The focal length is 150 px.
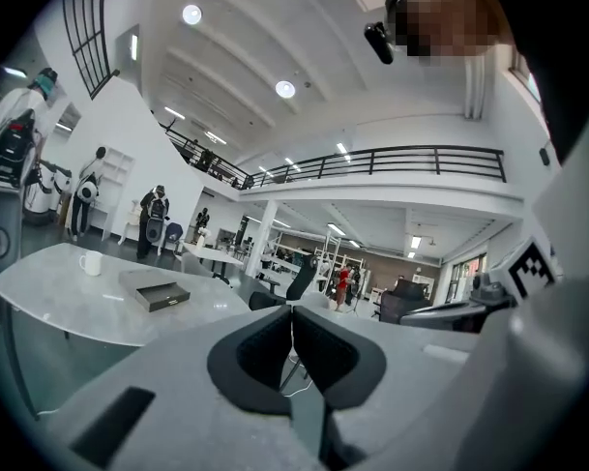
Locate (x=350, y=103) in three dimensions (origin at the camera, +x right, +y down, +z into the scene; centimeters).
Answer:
(189.4, -438.4, 370.5)

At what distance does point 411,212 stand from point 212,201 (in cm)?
713.6

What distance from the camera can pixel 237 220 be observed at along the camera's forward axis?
7119mm

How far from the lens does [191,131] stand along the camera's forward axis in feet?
19.420

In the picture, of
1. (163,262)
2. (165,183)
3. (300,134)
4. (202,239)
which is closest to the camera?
(202,239)

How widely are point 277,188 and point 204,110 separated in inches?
237.05

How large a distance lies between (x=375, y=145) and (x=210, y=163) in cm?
593.0

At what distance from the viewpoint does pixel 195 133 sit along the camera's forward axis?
20.139ft

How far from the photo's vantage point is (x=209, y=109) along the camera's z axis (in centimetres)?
499.9

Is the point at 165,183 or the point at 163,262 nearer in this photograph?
the point at 163,262

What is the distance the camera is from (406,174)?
87.71 inches

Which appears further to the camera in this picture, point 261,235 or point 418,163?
point 261,235

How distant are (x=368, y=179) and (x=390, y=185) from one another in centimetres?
43.9

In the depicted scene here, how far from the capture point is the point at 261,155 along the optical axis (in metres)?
6.747

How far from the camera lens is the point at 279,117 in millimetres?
5422

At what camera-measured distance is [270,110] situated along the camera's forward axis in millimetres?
5104

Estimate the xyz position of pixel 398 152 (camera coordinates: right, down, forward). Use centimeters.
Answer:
(227.5, -179.9, 252.9)

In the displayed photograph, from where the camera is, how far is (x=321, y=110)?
4409 mm

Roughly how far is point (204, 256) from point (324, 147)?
632.6 cm

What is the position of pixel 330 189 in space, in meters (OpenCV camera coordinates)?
(0.793, -1.027, 3.098)

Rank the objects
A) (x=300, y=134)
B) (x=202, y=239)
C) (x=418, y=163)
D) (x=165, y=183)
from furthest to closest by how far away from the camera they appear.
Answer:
(x=300, y=134), (x=165, y=183), (x=418, y=163), (x=202, y=239)

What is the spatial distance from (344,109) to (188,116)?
7403 mm

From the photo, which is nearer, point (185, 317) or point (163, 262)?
point (185, 317)
